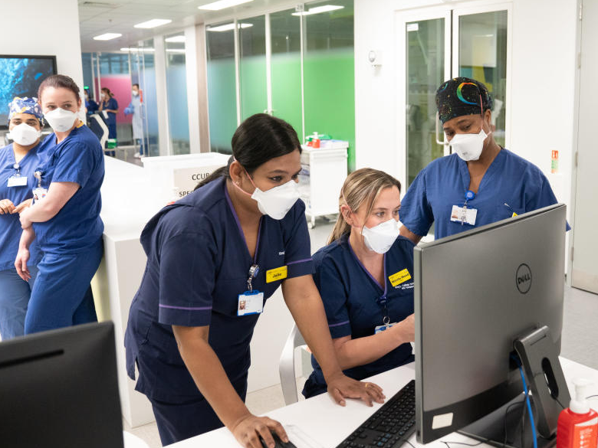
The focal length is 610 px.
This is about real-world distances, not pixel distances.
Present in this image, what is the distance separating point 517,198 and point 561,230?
76 cm

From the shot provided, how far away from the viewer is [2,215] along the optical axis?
2857 mm

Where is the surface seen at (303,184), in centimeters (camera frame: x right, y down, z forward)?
(6, -45, 685)

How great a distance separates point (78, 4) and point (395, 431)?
8132 mm

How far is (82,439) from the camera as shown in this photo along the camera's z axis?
0.80 meters

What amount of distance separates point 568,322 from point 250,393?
216 centimetres

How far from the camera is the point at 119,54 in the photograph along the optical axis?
16446mm

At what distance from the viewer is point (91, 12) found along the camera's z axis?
9.00 m

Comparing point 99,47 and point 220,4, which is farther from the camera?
point 99,47

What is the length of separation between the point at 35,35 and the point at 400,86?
3983 millimetres

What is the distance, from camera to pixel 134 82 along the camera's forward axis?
1451cm

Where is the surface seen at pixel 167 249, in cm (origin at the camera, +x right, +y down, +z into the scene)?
(-31, 6, 146)

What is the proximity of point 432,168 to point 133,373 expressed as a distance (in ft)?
4.42

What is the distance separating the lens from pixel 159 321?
4.88 ft

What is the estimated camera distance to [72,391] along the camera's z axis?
798 mm

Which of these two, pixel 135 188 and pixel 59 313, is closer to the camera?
pixel 59 313

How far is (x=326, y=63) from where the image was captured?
739cm

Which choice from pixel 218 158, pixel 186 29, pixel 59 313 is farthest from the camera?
pixel 186 29

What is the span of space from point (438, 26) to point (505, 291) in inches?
196

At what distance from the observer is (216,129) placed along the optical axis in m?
10.3

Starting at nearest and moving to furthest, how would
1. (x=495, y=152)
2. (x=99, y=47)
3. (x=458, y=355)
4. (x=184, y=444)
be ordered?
(x=458, y=355) < (x=184, y=444) < (x=495, y=152) < (x=99, y=47)

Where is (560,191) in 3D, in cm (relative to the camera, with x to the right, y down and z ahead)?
(202, -25, 462)

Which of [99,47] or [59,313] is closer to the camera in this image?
[59,313]
